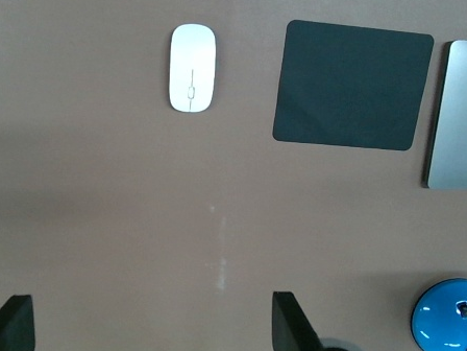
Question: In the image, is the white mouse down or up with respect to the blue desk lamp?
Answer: up

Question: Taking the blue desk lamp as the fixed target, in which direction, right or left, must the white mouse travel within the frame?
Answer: right

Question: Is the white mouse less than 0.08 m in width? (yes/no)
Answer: Yes

